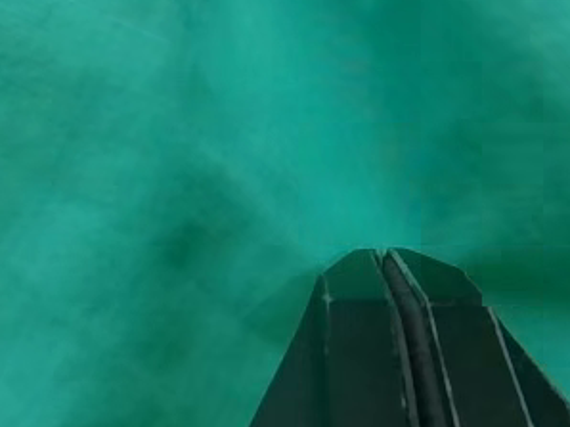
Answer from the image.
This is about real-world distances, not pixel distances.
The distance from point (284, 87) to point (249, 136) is 9 mm.
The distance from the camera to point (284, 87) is 98 mm.
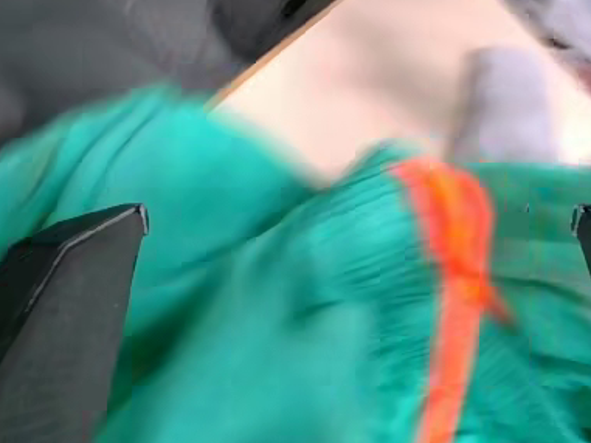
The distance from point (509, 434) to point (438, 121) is 194 mm.
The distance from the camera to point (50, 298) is 72 mm.
